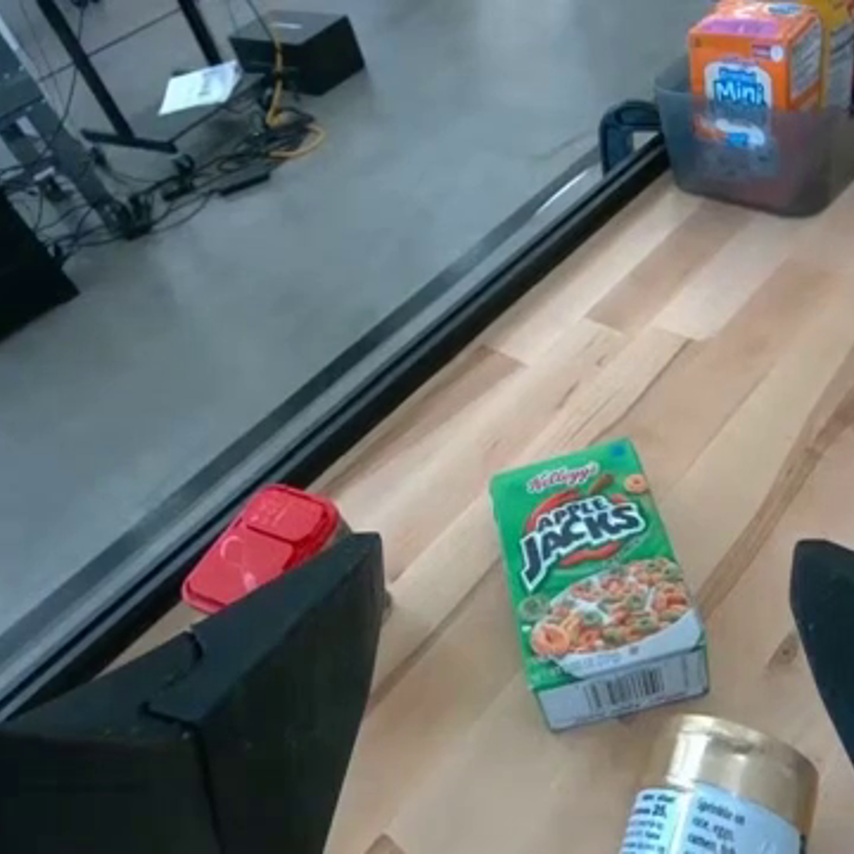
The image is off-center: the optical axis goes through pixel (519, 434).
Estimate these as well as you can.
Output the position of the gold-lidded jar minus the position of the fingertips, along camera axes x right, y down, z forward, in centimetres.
(5.6, 10.1, 14.4)
